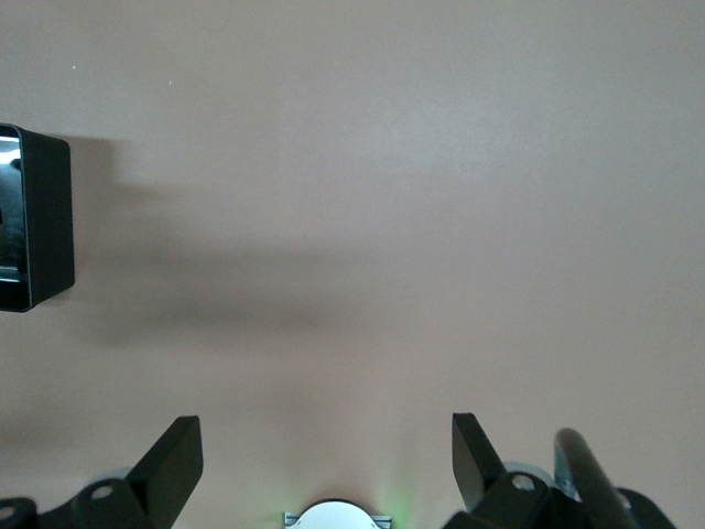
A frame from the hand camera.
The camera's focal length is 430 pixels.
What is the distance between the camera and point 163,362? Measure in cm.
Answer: Approximately 68.5 centimeters.
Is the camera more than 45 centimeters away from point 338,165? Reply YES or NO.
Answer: YES.
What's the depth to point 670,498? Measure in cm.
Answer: Approximately 70.4 centimeters.
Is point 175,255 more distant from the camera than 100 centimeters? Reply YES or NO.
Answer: NO.
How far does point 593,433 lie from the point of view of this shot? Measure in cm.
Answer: Approximately 68.6 centimeters.
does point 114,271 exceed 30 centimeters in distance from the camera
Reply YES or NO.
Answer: YES.
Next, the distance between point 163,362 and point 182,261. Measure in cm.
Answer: Approximately 17.1 centimeters.
